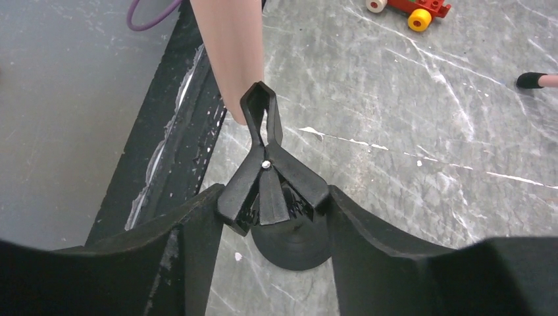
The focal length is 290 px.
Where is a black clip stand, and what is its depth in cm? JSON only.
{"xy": [274, 180], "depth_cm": 13.3}
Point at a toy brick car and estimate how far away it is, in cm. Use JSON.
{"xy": [421, 18], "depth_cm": 37.0}
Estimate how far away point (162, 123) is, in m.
0.386
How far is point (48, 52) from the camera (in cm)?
43.7
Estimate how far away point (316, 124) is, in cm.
37.1
